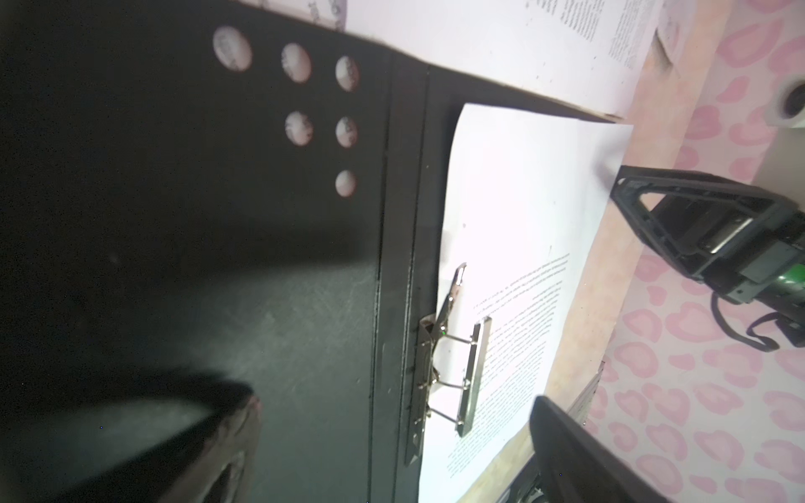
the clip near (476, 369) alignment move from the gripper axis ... right 43 mm / down 25 mm
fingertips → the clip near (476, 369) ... 64 mm
